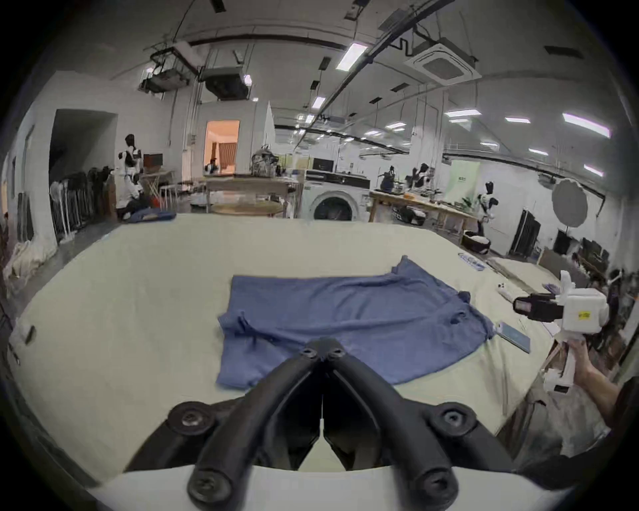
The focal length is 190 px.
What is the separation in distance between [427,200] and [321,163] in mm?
6525

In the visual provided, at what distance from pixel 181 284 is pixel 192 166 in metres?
6.594

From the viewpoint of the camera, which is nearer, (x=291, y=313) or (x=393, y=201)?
(x=291, y=313)

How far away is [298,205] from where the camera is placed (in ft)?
5.266

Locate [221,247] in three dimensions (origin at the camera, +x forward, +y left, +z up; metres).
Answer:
(0.593, 0.334, 0.029)

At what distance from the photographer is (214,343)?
273 mm

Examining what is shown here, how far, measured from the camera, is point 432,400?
219mm

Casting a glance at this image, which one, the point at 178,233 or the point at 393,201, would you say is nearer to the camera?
the point at 178,233

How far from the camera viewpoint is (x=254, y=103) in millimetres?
4547

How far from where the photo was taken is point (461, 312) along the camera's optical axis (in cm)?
42.3

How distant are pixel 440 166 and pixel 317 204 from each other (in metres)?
6.950

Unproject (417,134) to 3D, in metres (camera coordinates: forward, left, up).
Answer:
(5.484, -3.621, 4.523)

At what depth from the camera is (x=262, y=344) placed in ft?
0.970

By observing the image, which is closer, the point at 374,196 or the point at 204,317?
the point at 204,317

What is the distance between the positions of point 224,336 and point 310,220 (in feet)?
2.821

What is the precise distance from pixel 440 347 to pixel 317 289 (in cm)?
32.1

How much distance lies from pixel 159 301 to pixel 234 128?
6.746 metres

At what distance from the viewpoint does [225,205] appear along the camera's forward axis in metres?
1.736

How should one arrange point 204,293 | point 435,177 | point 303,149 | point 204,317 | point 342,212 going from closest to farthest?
point 204,317 < point 204,293 < point 342,212 < point 435,177 < point 303,149

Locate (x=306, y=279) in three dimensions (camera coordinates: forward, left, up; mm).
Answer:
(497, 36, -62)

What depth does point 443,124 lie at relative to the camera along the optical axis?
5.038 metres

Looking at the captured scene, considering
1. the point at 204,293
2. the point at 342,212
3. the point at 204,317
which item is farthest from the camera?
the point at 342,212

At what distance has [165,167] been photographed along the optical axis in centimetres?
403.1
